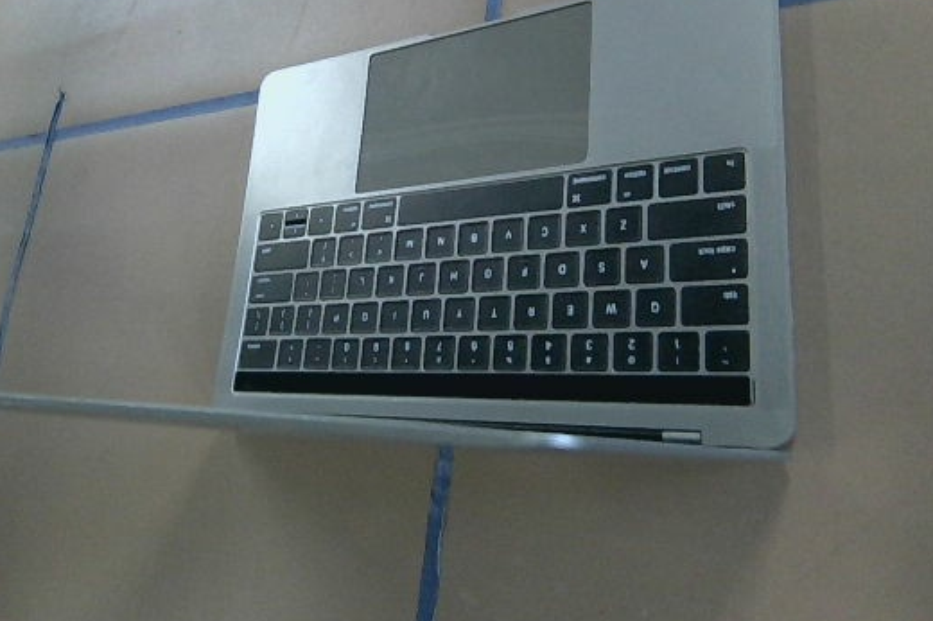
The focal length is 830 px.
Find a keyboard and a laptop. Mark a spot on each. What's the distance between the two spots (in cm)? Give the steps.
Keyboard: at (582, 284), depth: about 36.6 cm
Laptop: at (515, 225), depth: about 39.3 cm
Offset in the image plane: about 3.7 cm
Depth offset = 39.3 - 36.6 = 2.7 cm
Distance = sqrt(offset in the image plane^2 + depth offset^2) = sqrt(3.7^2 + 2.7^2) = 4.6 cm
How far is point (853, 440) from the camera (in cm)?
29.9
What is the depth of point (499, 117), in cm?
41.6
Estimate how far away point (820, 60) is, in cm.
34.5
